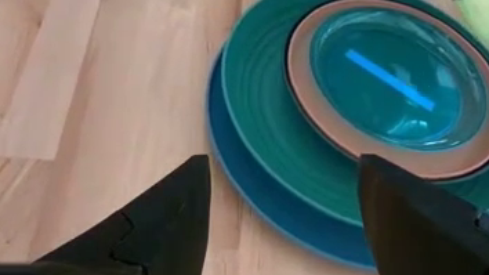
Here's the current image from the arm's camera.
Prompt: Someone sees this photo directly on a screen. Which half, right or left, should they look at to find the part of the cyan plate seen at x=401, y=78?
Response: right

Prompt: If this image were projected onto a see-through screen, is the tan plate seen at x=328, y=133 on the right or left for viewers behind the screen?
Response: left

